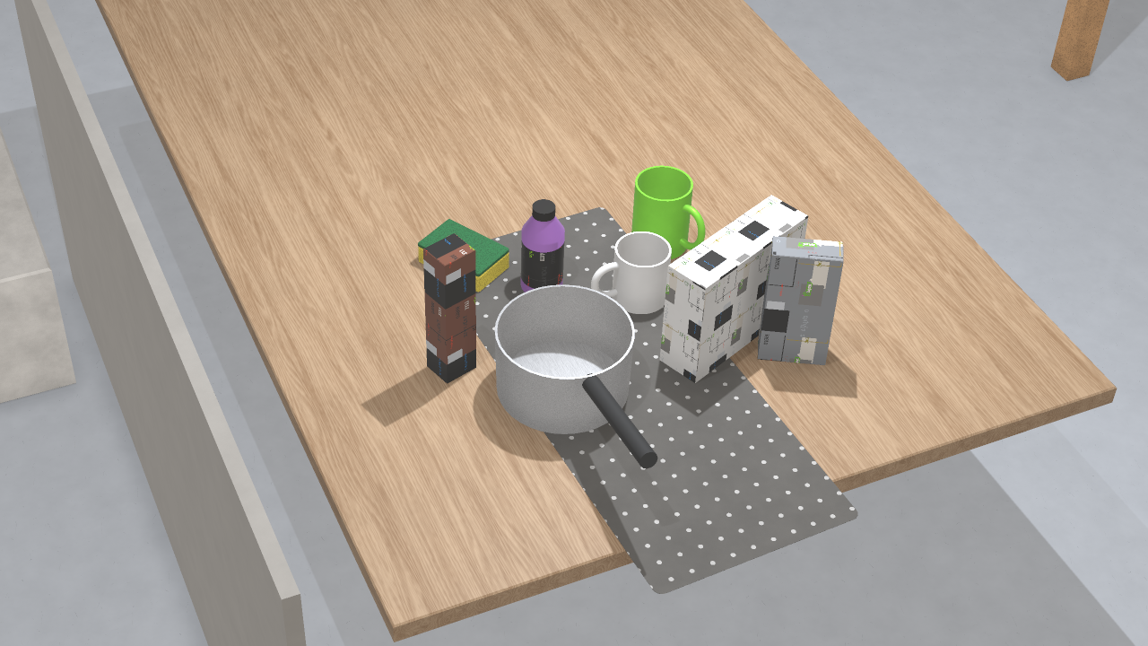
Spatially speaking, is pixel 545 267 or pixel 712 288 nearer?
pixel 712 288

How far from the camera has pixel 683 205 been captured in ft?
7.61

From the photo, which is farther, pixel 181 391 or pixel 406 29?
pixel 406 29

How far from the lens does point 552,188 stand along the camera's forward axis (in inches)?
97.74

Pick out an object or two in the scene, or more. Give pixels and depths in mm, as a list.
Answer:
- box (800, 300): 2159 mm
- pot (568, 349): 2229 mm

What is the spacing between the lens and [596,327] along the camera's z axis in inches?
86.94

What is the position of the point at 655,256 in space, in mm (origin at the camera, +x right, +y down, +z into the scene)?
(107, -88, 2307)

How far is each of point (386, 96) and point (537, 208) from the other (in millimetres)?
506

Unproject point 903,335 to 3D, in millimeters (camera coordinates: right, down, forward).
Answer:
(429, 16, 2277)

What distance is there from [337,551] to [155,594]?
0.29 m

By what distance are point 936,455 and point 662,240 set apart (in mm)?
448

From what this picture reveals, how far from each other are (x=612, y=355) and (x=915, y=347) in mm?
395

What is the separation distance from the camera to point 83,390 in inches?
120.27

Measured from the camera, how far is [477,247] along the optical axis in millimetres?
2328

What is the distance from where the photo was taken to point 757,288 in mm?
2194

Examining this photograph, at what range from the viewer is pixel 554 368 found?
7.225ft

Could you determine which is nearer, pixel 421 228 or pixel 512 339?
pixel 512 339

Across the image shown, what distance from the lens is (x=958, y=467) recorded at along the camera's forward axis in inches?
117.56
